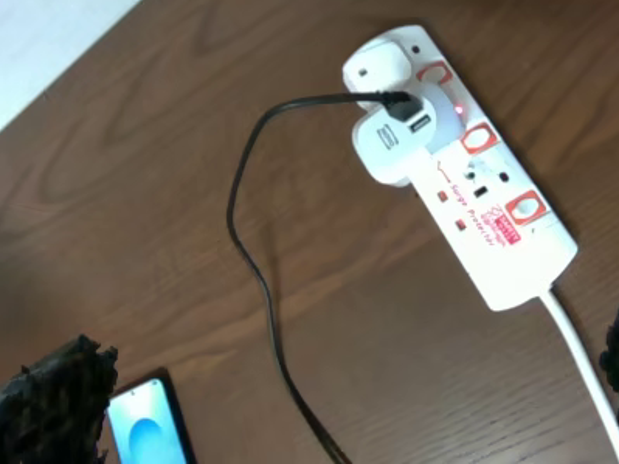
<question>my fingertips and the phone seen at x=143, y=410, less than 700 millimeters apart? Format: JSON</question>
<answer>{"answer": true}</answer>
